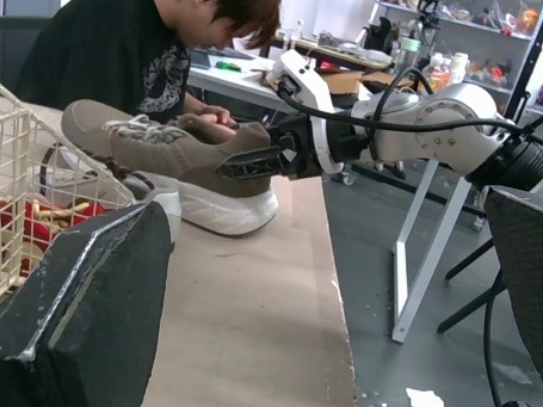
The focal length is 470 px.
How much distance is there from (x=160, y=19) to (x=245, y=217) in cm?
69.1

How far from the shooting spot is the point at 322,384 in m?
0.313

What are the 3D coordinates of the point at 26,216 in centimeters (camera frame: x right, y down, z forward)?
(-16.0, 0.8, 31.0)

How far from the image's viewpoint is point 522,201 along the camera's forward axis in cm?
8.5

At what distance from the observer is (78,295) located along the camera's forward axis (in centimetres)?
6.3

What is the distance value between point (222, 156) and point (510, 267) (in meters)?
0.377

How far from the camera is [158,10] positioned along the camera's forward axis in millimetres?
974

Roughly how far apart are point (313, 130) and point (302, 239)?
0.126m

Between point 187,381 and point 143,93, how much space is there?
0.863 meters

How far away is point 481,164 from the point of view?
1.198 ft

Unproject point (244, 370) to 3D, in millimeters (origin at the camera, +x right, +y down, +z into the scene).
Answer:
(-17, 107, 309)

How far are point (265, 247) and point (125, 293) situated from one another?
14.98 inches

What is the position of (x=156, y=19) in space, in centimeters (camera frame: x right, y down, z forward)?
(-24.2, -38.9, 98.2)

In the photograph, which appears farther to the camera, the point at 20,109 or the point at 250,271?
the point at 250,271

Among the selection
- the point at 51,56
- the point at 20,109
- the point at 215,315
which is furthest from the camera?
the point at 51,56

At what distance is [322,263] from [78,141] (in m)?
0.264

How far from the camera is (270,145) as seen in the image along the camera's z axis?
1.423ft

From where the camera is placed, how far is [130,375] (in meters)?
0.075

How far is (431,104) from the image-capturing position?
368 mm

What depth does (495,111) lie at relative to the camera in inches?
14.27

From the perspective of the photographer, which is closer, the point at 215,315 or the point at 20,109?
the point at 20,109

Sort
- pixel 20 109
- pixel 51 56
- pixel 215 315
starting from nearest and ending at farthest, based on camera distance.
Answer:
pixel 20 109
pixel 215 315
pixel 51 56

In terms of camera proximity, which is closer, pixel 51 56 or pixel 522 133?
pixel 522 133
